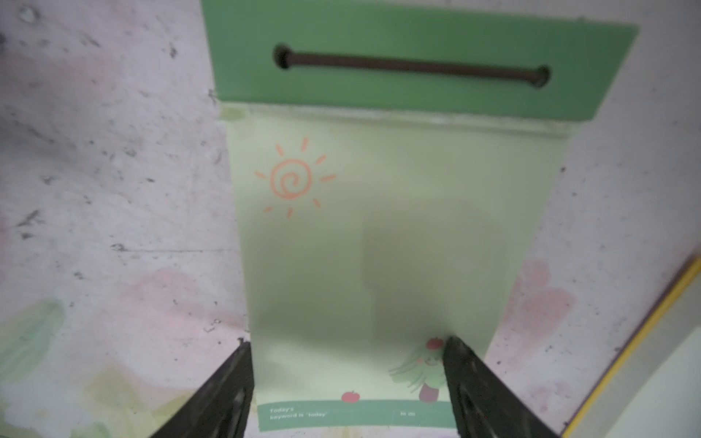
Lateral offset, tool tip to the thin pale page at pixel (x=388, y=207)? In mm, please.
11 mm right
